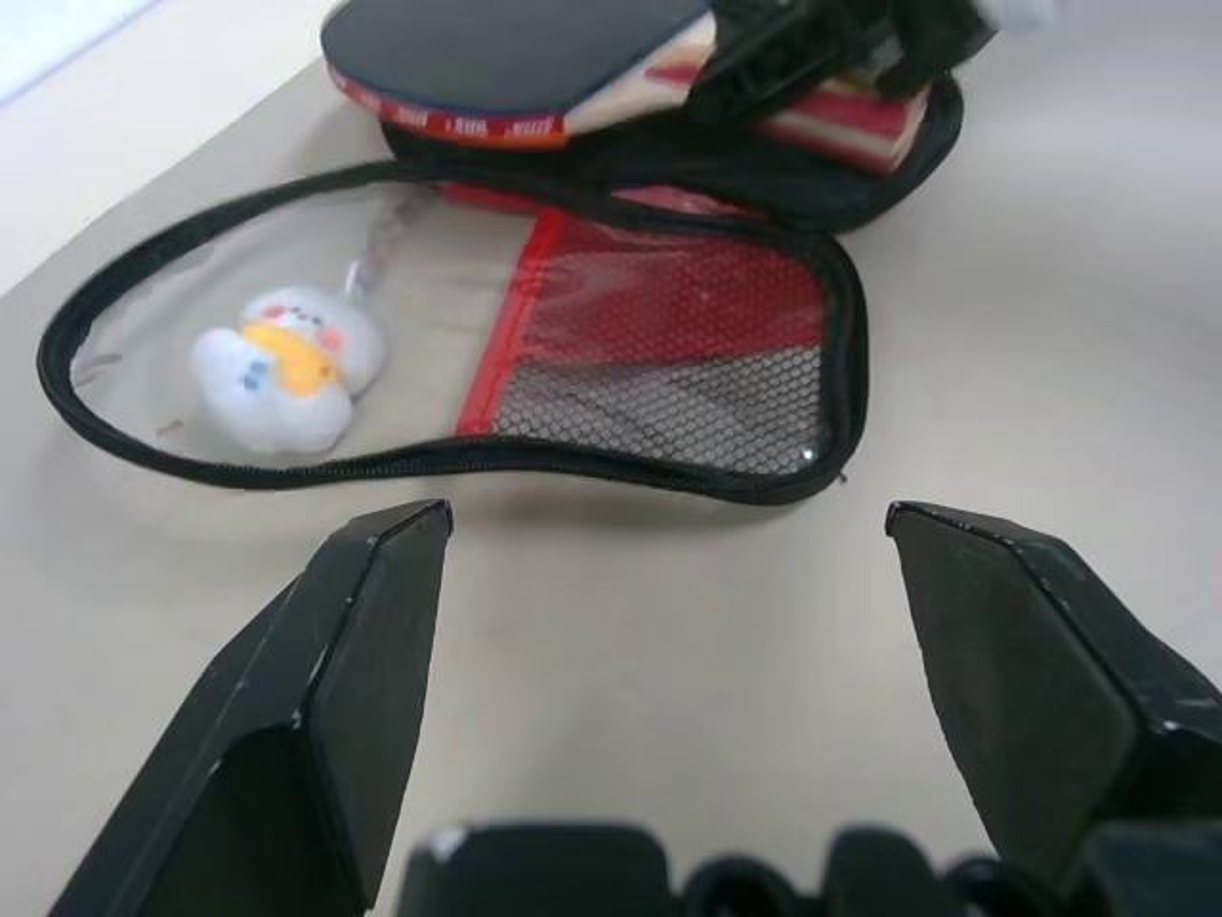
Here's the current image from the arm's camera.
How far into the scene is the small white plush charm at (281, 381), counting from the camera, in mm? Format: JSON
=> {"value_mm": 212}
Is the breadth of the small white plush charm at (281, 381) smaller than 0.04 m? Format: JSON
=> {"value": false}
